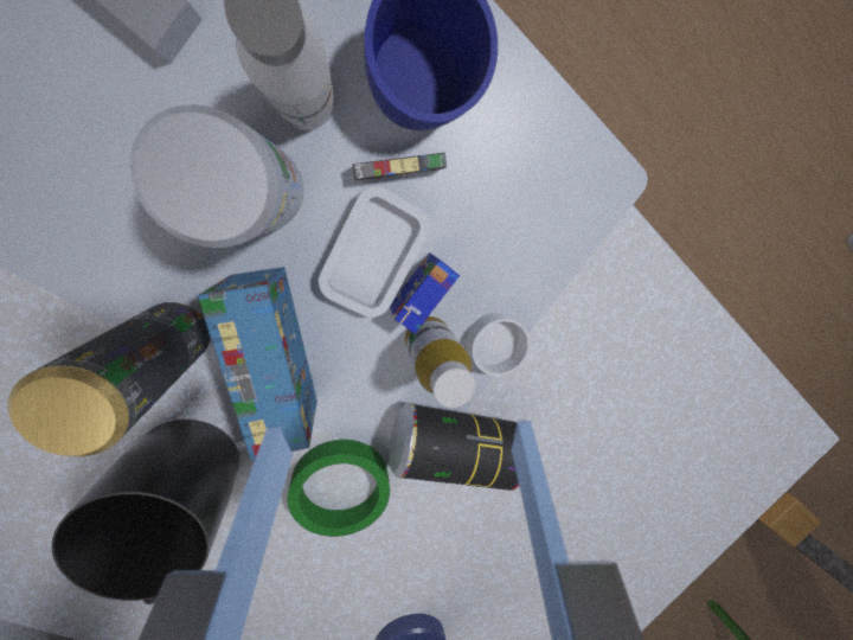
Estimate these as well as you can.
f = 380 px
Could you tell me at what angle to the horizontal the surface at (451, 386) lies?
0°

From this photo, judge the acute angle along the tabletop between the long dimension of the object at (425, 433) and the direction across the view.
16°

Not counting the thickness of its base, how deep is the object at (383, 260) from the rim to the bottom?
0.6 inches

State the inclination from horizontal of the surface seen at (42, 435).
0°

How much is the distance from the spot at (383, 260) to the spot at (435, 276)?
2.1 inches

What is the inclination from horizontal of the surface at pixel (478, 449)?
34°

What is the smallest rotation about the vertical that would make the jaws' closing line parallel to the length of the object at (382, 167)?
6°

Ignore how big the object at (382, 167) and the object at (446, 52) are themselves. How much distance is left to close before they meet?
0.6 inches

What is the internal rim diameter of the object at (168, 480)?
3.7 inches

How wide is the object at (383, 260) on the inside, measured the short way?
1.9 inches

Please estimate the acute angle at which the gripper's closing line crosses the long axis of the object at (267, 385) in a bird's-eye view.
85°

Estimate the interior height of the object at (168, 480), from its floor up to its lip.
3.7 inches

